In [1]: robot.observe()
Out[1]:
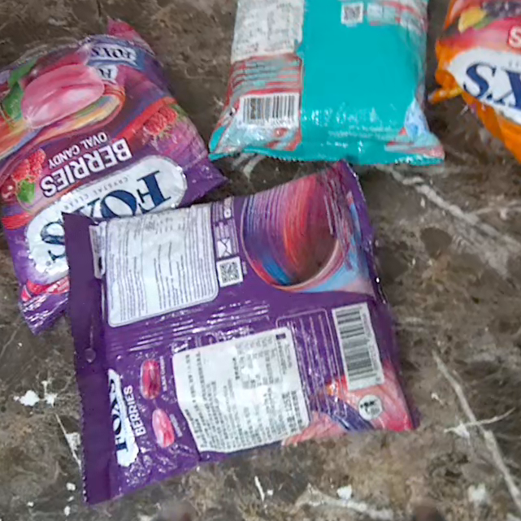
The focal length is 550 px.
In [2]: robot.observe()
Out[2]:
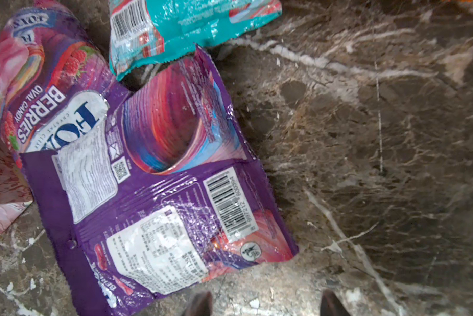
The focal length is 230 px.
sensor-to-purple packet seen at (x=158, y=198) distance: 130 millimeters
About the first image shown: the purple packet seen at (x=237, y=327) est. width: 156 millimeters
